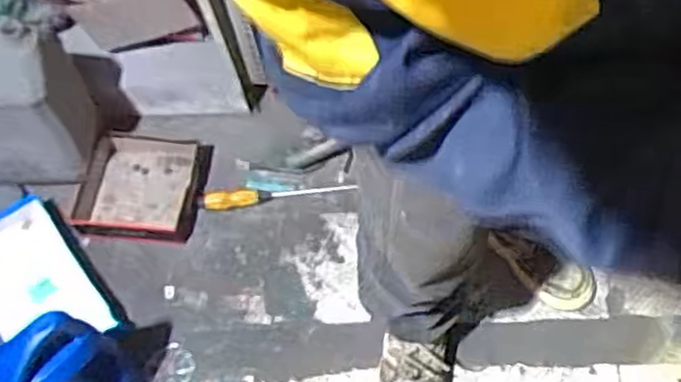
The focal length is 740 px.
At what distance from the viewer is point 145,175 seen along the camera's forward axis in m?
1.573

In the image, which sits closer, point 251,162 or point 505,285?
point 505,285

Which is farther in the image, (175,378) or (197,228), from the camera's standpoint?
(197,228)

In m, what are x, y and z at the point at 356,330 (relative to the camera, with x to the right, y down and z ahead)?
(0.030, 0.255, 1.344)

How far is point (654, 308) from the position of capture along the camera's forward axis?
129.0 centimetres

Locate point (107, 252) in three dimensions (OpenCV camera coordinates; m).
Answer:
(-0.439, 0.120, 1.471)

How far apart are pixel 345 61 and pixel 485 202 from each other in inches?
3.91

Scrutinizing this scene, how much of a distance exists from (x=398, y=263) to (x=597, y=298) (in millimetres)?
642

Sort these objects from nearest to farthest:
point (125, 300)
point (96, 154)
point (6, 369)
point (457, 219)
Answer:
point (457, 219)
point (6, 369)
point (125, 300)
point (96, 154)

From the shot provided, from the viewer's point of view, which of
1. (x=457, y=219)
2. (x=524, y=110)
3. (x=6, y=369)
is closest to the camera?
(x=524, y=110)

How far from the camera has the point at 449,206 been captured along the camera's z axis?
30.80 inches

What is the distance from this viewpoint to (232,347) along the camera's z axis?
1.373 m

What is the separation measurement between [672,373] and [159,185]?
104.5 centimetres

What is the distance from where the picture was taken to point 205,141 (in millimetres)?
1588

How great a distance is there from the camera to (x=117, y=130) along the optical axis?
5.391 ft

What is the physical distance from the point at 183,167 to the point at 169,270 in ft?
0.738

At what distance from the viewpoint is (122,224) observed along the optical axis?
1.525 m

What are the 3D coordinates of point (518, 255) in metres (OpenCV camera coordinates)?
(0.326, 0.117, 1.333)

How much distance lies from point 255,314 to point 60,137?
558mm

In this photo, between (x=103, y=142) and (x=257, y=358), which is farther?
(x=103, y=142)

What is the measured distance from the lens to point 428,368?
120.8 centimetres

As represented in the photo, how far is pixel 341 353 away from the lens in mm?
1329

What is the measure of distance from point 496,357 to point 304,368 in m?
0.344
